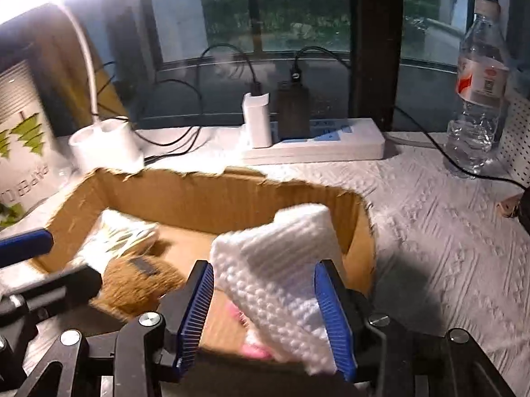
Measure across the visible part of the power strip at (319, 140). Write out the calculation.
Physical span ~ 19.2 cm
Edges: (237, 144), (384, 138)
Span in the image = sqrt((384 - 237)**2 + (144 - 138)**2) = 147 px
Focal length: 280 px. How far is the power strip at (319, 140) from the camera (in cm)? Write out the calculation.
Distance from the camera = focal length * physical span / span in the image = 280 * 19.2 / 147 = 36.6 cm
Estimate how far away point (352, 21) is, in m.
0.38
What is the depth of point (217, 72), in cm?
46.9
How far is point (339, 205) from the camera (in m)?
0.21
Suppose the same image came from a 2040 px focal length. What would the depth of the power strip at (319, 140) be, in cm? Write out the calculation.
Distance from the camera = focal length * physical span / span in the image = 2040 * 19.2 / 147 = 266.4 cm
